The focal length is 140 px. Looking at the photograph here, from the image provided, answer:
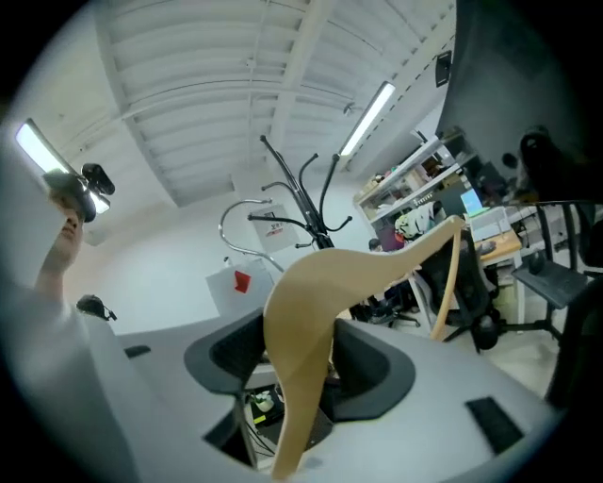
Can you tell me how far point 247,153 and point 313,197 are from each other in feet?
3.841

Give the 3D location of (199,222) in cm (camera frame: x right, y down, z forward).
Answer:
(-138.2, -22.7, 169.6)

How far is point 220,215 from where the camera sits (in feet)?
5.899

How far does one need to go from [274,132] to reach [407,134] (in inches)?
94.24

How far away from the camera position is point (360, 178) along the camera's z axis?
301.3cm

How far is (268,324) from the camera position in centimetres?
8.3

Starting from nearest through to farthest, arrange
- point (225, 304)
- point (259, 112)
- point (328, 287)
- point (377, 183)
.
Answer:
point (328, 287) < point (225, 304) < point (259, 112) < point (377, 183)

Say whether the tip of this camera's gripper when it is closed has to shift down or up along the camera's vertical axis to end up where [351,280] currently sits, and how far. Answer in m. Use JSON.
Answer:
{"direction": "up", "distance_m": 0.024}

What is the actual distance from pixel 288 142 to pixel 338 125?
0.867 m

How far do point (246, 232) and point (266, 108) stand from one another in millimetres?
1507

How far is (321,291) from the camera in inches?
3.60

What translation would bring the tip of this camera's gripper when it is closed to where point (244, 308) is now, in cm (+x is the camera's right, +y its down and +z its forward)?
(-45.8, 51.7, 95.8)

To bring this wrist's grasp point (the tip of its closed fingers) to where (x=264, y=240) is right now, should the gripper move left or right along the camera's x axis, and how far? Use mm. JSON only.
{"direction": "left", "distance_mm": 434}

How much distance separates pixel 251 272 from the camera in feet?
3.902

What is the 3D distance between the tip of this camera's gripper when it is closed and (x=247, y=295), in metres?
1.170

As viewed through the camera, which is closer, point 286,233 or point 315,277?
point 315,277

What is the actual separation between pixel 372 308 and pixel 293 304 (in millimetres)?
1803

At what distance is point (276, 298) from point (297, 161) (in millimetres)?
2637

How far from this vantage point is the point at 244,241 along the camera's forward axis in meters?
1.734

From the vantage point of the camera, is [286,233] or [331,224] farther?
[331,224]

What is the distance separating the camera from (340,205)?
7.957 ft

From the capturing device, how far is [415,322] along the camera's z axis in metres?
1.325

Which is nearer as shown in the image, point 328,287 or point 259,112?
point 328,287

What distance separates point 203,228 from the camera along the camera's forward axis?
1.680 meters

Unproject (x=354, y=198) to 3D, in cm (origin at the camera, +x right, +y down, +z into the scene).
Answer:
(100.6, -75.4, 252.2)

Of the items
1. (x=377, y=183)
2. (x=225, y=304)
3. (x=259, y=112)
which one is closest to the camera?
(x=225, y=304)

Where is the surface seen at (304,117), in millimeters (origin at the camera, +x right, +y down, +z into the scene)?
(51, -1591, 1538)
